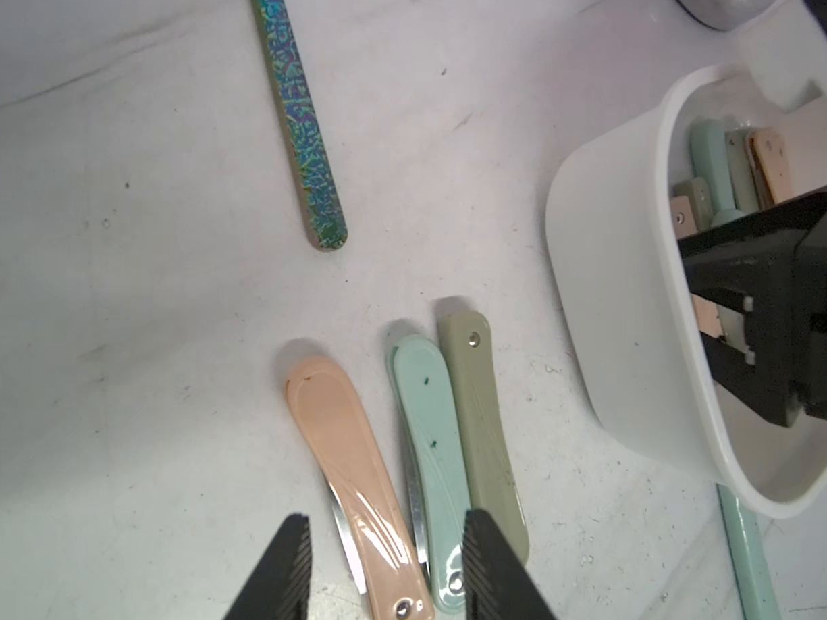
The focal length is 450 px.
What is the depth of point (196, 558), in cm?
13.8
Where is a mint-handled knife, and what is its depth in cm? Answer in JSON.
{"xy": [429, 448], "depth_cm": 16.8}
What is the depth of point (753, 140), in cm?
27.9
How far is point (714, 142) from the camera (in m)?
0.268
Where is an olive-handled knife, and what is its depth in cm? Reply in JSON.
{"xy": [481, 420], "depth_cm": 17.9}
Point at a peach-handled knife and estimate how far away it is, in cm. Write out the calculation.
Location: (348, 477)
Opposite edges: (340, 506), (392, 486)
Size in pixels = sqrt((392 - 340)^2 + (506 - 486)^2) = 56 px
True size ≈ 1.9 cm
Distance = focal length * true size / size in pixels = 450 * 1.9 / 56 = 15.3 cm
